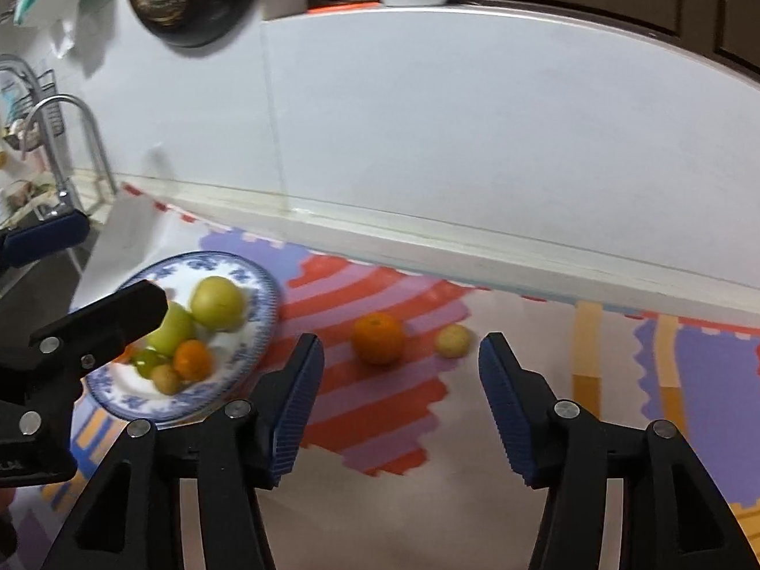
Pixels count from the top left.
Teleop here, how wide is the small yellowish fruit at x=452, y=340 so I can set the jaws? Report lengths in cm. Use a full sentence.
Edge to edge, the small yellowish fruit at x=452, y=340 spans 2.8 cm.

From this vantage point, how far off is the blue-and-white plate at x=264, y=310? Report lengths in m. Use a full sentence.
The distance between the lens and the blue-and-white plate at x=264, y=310 is 0.301 m.

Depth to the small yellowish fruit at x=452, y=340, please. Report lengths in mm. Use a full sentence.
In this image, the depth of the small yellowish fruit at x=452, y=340 is roughly 265 mm.

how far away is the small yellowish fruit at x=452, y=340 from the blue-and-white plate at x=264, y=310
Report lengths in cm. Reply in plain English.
Straight-line distance, the blue-and-white plate at x=264, y=310 to the small yellowish fruit at x=452, y=340: 16.8 cm.

